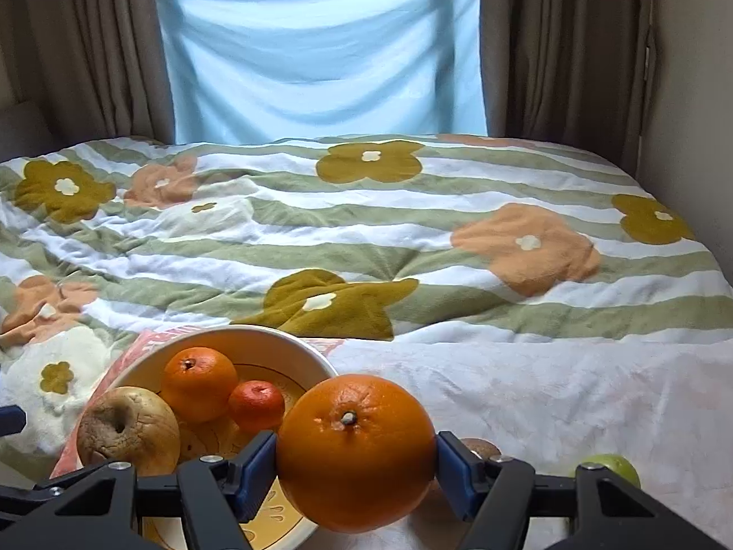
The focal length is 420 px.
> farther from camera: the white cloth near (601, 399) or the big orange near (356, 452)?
The white cloth is the farther one.
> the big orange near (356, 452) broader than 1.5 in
Yes
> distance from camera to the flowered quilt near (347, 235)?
Approximately 0.788 m.
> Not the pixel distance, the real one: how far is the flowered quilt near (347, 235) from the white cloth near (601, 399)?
Estimated: 0.595 m.
